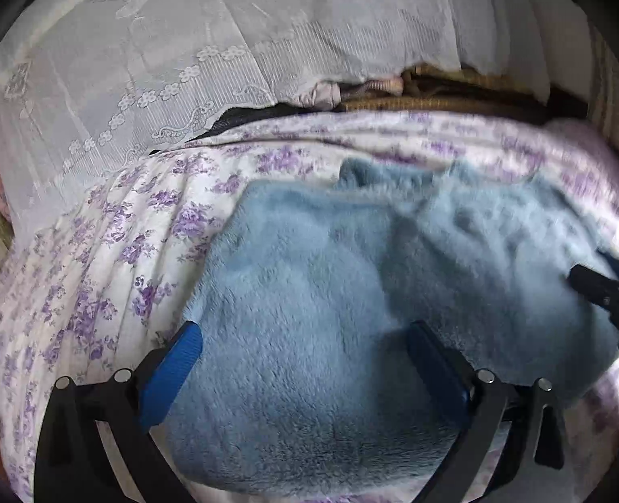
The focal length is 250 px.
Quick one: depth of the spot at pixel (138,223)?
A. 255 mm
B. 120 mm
A
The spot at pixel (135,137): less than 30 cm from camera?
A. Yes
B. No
B
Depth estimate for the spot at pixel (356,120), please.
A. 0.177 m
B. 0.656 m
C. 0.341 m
C
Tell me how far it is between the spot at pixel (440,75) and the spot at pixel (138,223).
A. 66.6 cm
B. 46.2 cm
A
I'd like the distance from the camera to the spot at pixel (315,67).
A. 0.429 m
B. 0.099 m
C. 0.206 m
A
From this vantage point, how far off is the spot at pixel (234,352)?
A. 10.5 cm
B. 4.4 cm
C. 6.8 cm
A
